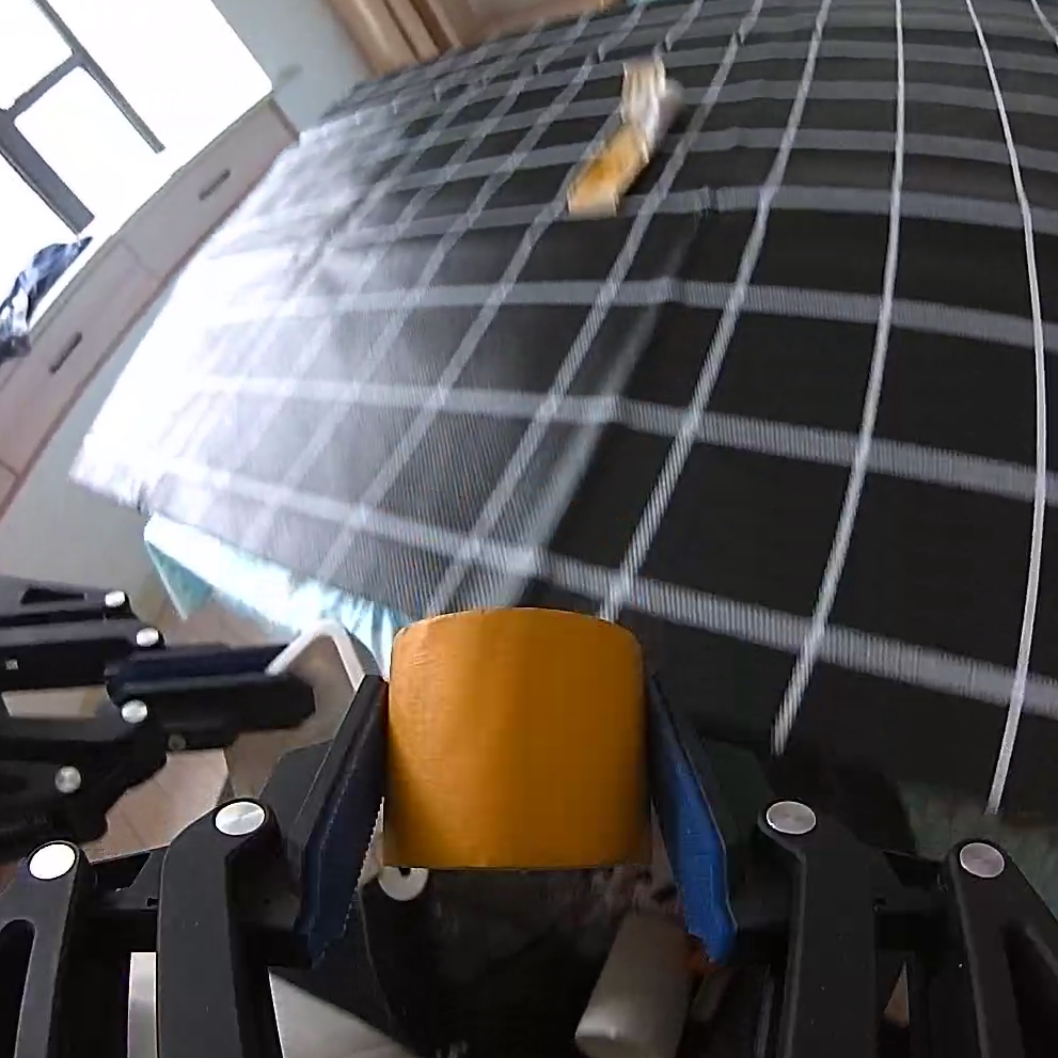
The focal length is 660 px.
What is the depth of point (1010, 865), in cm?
6.0
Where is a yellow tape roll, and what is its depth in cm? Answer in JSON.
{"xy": [515, 710], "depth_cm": 9.7}
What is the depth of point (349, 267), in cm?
31.8
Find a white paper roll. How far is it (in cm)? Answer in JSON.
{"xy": [638, 1005], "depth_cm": 27.6}
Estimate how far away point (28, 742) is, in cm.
12.1
